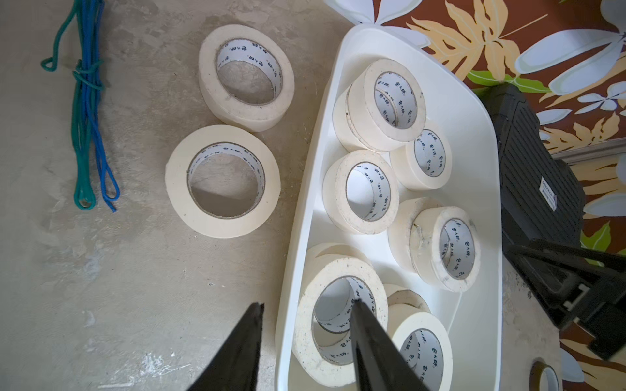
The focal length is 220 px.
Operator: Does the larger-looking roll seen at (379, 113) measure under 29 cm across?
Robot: yes
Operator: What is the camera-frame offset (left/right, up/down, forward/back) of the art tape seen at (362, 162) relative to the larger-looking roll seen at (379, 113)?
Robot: left: 1.8 cm, then down: 5.8 cm, then forward: 2.3 cm
